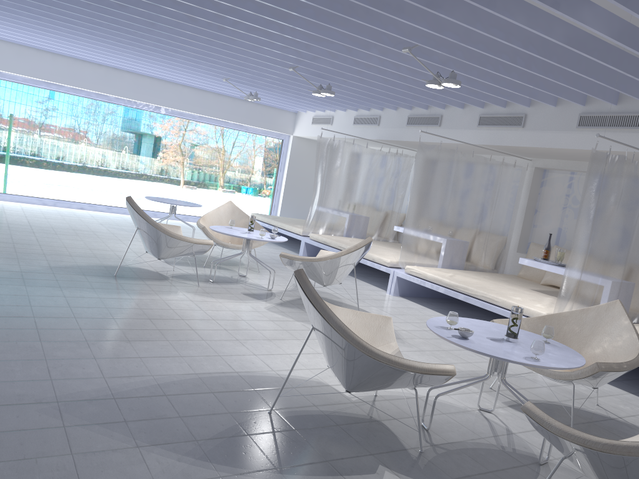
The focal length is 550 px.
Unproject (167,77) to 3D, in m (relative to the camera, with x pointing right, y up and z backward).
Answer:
(-2.57, 2.74, -9.36)

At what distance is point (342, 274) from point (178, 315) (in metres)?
1.74

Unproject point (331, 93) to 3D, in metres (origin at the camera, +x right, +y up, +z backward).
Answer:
(0.15, 1.75, -6.63)

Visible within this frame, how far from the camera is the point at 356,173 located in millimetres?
8725

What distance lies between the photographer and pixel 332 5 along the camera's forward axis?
162 inches

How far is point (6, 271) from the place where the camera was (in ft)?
15.2

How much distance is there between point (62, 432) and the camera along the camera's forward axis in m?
2.28

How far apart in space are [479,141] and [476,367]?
3635mm

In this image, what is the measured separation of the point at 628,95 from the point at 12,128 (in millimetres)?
9936

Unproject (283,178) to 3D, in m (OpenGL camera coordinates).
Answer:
(-0.74, 1.25, -11.37)

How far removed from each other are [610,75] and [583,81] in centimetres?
38

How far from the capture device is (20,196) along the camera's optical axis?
9.01 metres

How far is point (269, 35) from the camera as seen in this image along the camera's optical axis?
537cm

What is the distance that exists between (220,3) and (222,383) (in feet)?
10.7

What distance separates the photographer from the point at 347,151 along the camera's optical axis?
8.60m

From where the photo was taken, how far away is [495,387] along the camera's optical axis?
3852 millimetres

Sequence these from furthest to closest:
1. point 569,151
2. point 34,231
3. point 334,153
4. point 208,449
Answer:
point 334,153 → point 34,231 → point 569,151 → point 208,449

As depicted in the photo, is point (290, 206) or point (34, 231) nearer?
point (34, 231)

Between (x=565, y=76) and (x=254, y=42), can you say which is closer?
(x=565, y=76)

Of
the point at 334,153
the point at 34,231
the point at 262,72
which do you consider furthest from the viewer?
the point at 334,153

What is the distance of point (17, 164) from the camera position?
33.9ft

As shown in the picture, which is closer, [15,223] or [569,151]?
[569,151]

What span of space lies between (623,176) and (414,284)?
8.80ft
